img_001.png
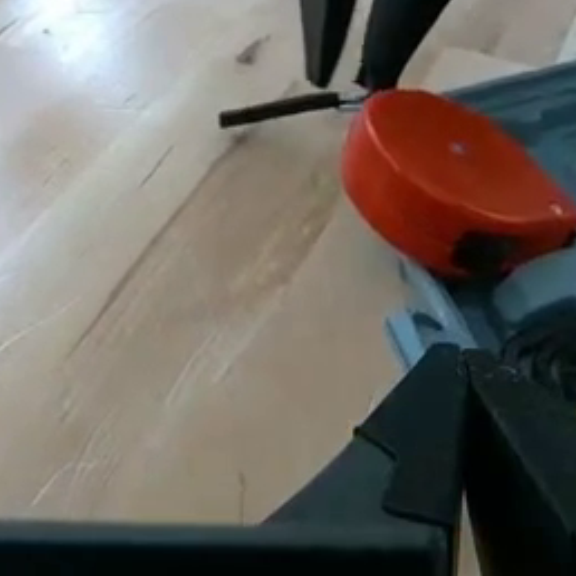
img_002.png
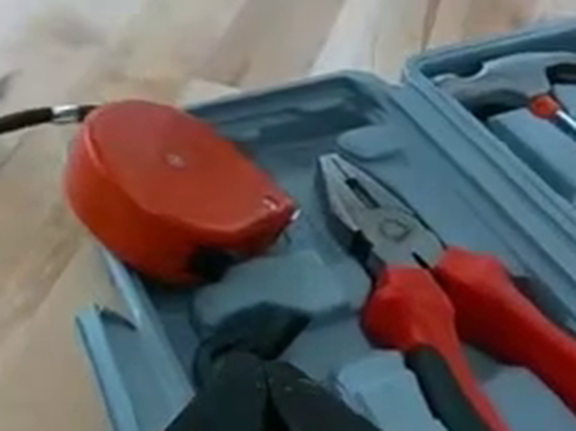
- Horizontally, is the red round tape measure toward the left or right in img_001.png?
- right
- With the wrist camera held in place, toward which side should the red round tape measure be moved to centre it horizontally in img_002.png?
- right
